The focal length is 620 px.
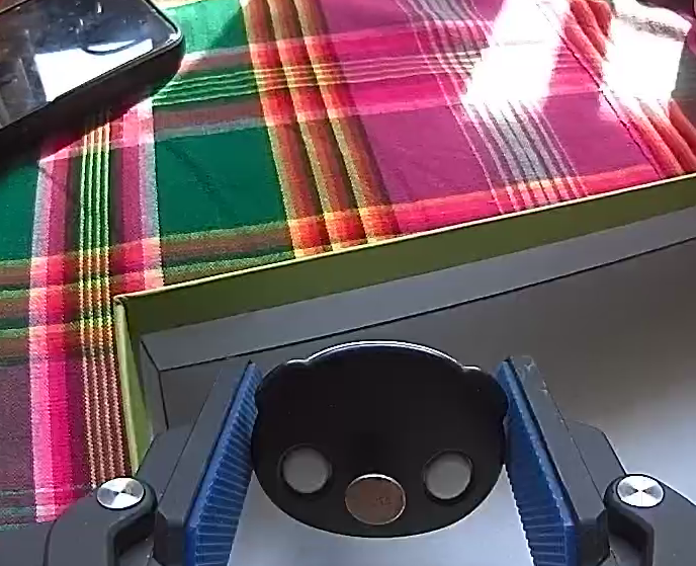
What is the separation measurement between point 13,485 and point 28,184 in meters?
0.093

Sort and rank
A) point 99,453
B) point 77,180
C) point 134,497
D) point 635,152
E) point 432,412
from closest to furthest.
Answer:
point 134,497 → point 432,412 → point 99,453 → point 77,180 → point 635,152

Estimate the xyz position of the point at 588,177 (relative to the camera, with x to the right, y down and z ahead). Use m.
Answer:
(0.078, -0.033, 0.190)

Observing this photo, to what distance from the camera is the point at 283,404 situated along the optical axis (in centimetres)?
11.0

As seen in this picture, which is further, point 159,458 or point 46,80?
point 46,80

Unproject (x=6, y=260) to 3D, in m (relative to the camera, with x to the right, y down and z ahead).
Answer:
(-0.099, -0.004, 0.161)

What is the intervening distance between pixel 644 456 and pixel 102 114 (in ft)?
0.633

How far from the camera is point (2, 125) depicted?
0.175 metres

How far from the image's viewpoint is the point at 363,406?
10.8 cm

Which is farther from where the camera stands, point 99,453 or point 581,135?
point 581,135

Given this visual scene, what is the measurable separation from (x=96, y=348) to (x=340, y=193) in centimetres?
8.1

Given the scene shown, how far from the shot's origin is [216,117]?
0.193 meters

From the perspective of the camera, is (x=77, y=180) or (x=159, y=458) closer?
(x=159, y=458)

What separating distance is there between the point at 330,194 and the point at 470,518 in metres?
0.097

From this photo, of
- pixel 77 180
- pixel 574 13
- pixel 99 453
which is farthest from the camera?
pixel 574 13

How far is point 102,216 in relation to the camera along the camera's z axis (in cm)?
17.1

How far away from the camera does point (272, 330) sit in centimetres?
14.4

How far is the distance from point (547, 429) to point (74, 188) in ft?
0.492

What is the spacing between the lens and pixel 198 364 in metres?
0.146

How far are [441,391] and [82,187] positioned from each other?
0.128 meters

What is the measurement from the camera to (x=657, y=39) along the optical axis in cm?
23.9

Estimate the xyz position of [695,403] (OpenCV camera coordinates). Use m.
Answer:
(0.094, 0.035, 0.149)

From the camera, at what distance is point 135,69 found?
0.633ft
